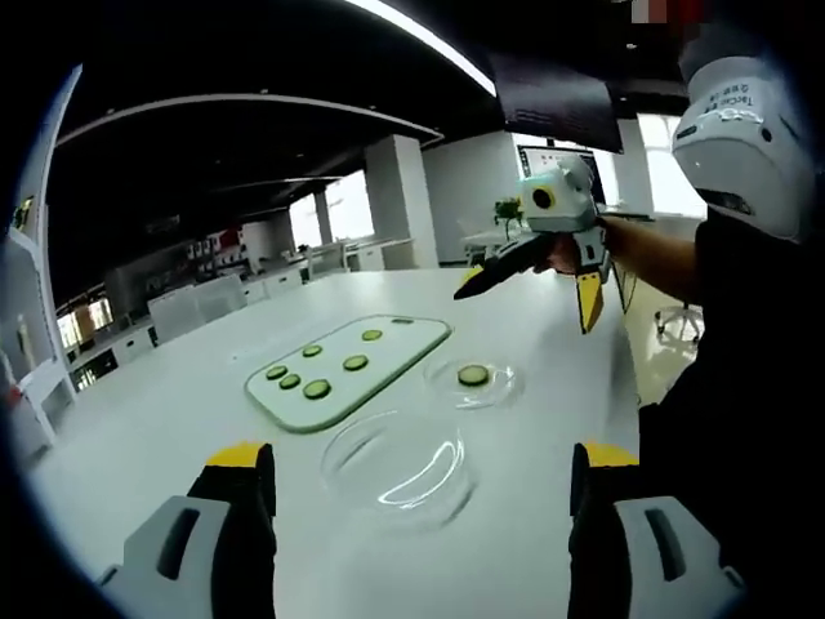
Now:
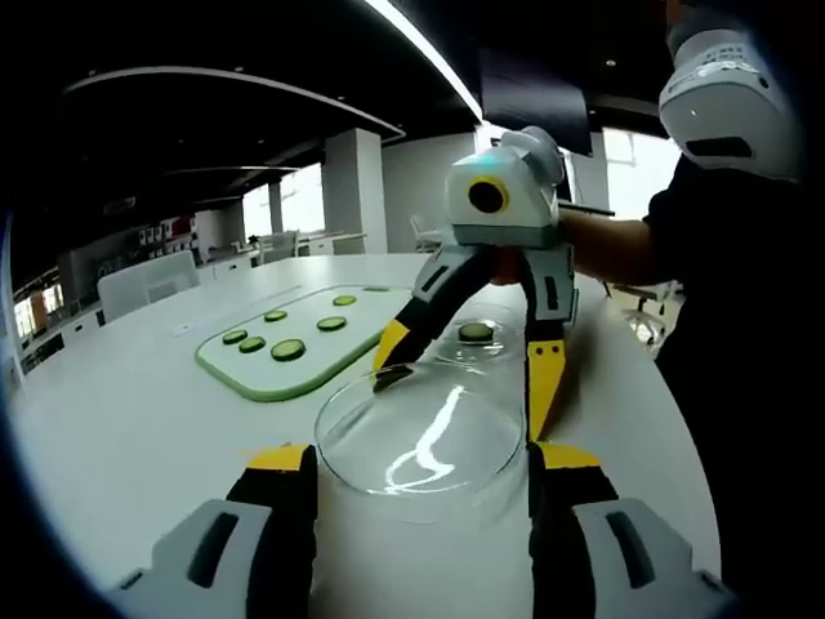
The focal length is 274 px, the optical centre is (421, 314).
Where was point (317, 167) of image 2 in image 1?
[360, 174]
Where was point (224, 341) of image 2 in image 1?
[267, 376]
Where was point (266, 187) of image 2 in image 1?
[311, 197]
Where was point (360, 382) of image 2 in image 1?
[368, 421]
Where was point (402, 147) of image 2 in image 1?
[442, 150]
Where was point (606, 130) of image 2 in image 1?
[641, 116]
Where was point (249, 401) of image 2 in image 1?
[286, 433]
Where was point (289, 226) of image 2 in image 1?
[337, 234]
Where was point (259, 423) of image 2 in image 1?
[291, 451]
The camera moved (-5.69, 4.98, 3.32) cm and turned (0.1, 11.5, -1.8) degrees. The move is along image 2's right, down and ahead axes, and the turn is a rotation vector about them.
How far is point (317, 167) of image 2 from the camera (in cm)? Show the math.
Same point in image 1: (360, 174)
Lens distortion: too large to triangulate
Estimated depth ~ 485.9 cm
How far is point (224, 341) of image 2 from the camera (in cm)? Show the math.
Same point in image 1: (267, 376)
Lens distortion: too large to triangulate
Estimated depth ~ 25.1 cm
